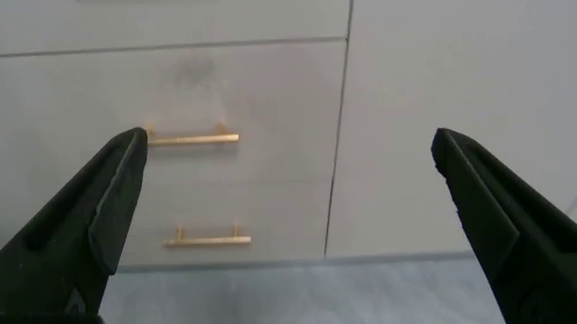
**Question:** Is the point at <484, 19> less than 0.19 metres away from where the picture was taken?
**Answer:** no

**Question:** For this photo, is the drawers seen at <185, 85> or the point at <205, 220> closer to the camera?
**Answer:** the drawers seen at <185, 85>

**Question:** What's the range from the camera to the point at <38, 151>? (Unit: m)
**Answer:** 0.520 metres

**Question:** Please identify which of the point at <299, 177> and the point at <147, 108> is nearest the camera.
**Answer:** the point at <147, 108>

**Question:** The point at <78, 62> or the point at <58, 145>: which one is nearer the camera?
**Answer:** the point at <78, 62>

